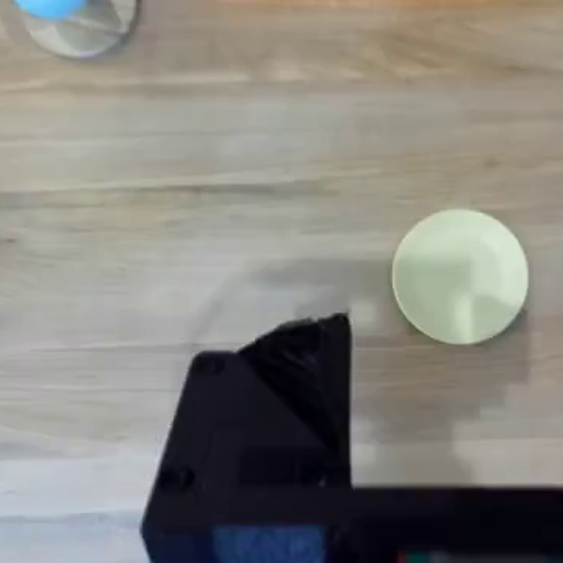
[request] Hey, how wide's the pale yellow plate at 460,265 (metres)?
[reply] The estimated width of the pale yellow plate at 460,265 is 0.114 m.
